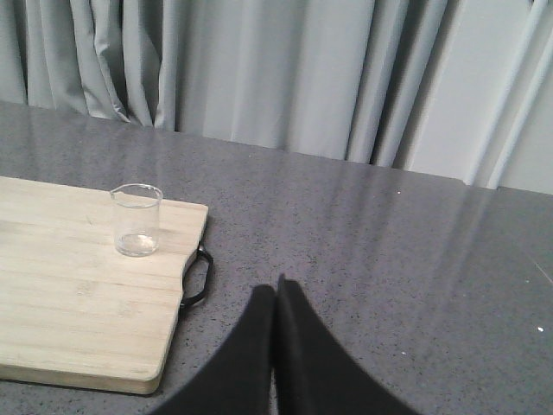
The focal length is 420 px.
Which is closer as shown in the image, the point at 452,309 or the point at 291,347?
the point at 291,347

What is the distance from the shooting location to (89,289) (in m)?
0.38

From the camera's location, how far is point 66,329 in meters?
0.33

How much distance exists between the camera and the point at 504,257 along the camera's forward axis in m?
0.60

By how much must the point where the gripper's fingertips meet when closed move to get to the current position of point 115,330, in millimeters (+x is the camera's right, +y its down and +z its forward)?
(-132, 74, 223)

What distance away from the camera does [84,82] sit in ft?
2.64

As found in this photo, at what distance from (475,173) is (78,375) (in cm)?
76.0

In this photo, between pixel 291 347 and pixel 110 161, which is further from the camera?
pixel 110 161

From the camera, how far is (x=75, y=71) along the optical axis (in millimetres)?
806

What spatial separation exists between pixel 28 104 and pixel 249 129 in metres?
0.43

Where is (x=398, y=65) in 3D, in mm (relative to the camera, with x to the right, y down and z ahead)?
(222, -248, 794)

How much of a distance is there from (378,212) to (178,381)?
42.1cm

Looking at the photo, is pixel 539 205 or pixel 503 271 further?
pixel 539 205

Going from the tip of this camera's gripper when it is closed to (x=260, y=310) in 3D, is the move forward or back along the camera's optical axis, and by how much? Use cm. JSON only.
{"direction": "back", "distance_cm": 2.1}

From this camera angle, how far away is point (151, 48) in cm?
77.1

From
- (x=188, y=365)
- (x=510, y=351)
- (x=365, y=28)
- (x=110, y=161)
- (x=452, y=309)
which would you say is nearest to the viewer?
(x=188, y=365)

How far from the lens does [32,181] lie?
0.53m

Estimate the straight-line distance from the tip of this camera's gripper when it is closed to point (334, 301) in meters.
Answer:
0.34

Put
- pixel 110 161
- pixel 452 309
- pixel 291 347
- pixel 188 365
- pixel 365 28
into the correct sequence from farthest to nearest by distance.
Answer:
1. pixel 365 28
2. pixel 110 161
3. pixel 452 309
4. pixel 188 365
5. pixel 291 347

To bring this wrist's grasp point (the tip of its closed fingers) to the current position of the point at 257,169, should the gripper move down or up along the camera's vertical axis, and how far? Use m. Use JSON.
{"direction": "up", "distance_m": 0.083}

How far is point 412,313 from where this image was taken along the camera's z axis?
1.480 feet

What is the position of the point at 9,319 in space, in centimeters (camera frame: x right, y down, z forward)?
(-21.1, 9.4, 33.2)

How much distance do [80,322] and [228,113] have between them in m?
0.56

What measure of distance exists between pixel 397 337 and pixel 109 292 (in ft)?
0.90

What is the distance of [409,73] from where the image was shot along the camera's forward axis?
2.552ft

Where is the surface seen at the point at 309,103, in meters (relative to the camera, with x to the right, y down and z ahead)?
(0.058, -0.184, 0.817)

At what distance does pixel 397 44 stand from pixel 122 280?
623 mm
